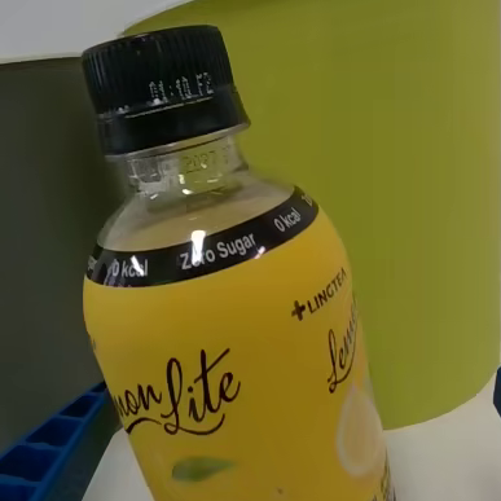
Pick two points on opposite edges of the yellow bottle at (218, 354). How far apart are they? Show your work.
Real size ≈ 5.7 cm
Edge pixels: (106, 377), (360, 327)
Apparent size = √((360 - 106)² + (377 - 327)²) = 259 px
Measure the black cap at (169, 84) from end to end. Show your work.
Real size ≈ 2.8 cm
Edge pixels: (94, 103), (231, 70)
Apparent size = √((231 - 94)² + (103 - 70)²) = 141 px
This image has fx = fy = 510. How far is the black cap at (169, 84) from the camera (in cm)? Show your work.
Distance = focal length · real size / apparent size = 510 · 2.8 / 141 = 10.1 cm
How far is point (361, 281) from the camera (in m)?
0.24
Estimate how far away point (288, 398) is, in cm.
10.3
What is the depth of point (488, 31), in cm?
23.1
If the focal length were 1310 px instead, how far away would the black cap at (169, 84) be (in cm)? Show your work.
Distance = focal length · real size / apparent size = 1310 · 2.8 / 141 = 26.0 cm
